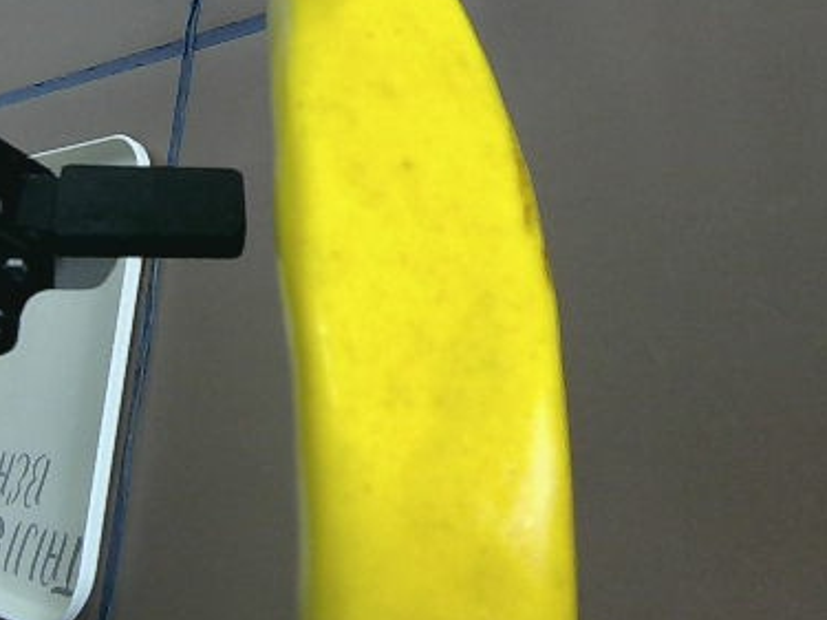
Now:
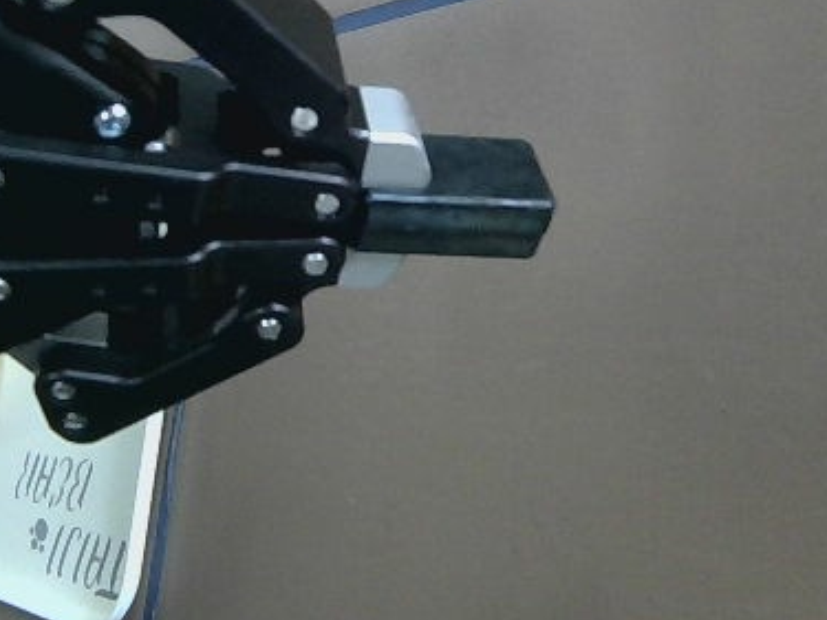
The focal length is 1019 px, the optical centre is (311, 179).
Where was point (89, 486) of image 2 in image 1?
[46, 482]
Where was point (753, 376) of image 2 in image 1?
[700, 354]
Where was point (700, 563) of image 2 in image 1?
[648, 544]
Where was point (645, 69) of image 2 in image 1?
[594, 49]
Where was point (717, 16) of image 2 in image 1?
out of view
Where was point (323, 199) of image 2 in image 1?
moved
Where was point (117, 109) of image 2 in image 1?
moved
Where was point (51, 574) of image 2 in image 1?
[8, 572]
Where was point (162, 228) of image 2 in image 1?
moved
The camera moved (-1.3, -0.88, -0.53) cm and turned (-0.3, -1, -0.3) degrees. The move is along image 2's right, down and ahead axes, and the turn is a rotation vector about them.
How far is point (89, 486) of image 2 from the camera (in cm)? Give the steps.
Same point in image 1: (46, 482)
Lens distortion: small
Corrected for the turn = (46, 482) rotated by (0.3, 1, 0.3) degrees = (64, 474)
Disparity in x = 64 − 89 = -25 px
Pixels from centre = 64 − 311 = -247 px
Depth = (focal length × move right − pixels from centre × move ahead) / disparity = (1019 × (-1.3) − (-247) × (-0.53)) / (-25) = (-1324.7 − 130.91) / (-25) = -1455.61 / (-25) = 58.2 cm
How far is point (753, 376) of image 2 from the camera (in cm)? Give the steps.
Same point in image 1: (700, 354)
Lens distortion: small
Corrected for the turn = (700, 354) rotated by (0.3, 1, 0.3) degrees = (719, 352)
Disparity in x = 719 − 753 = -34 px
Pixels from centre = 719 − 311 = 408 px
Depth = (focal length × move right − pixels from centre × move ahead) / disparity = (1019 × (-1.3) − 408 × (-0.53)) / (-34) = (-1324.7 − (-216.24)) / (-34) = -1108.46 / (-34) = 32.6 cm
